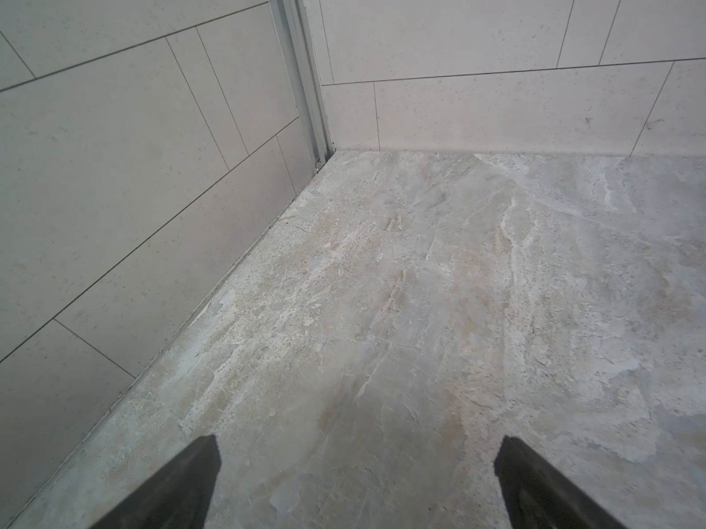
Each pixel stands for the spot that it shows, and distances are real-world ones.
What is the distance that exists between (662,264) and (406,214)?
20.4 cm

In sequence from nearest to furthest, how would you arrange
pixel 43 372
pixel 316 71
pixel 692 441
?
pixel 692 441, pixel 43 372, pixel 316 71

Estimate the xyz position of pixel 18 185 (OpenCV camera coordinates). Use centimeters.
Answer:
(-21.7, -4.8, 20.2)

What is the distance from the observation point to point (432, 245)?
10.55 inches

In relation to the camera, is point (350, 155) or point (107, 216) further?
point (350, 155)

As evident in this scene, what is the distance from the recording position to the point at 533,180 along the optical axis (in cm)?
30.7

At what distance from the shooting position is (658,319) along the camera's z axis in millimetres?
181

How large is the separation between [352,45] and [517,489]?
0.436 metres

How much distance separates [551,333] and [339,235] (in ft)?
0.652

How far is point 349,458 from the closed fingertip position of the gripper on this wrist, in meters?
0.088

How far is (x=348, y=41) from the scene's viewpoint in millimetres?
377

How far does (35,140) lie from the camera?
0.675ft

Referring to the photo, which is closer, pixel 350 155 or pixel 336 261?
pixel 336 261

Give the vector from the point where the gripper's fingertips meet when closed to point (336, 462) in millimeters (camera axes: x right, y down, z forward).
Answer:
(-12, 52, 73)

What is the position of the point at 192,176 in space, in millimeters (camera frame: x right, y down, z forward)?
(-161, -82, 306)

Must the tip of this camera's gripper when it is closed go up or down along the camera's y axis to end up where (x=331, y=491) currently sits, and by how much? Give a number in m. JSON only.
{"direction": "down", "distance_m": 0.061}

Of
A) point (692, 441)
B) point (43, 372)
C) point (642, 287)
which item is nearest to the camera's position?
point (692, 441)

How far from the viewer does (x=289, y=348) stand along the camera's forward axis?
225 mm

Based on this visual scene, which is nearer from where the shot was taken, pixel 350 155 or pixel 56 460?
pixel 56 460

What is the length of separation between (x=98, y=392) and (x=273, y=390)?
172 mm

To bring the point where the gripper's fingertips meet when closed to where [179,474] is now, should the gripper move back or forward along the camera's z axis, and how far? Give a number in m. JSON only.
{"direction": "back", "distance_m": 0.019}

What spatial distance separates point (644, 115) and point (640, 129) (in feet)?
0.042

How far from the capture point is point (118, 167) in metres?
0.250

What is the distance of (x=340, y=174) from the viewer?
40.1 centimetres

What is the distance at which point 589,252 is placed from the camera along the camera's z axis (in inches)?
8.95

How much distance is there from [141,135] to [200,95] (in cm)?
7.3

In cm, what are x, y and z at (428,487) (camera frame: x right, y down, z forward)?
(3.9, 10.7, 14.9)
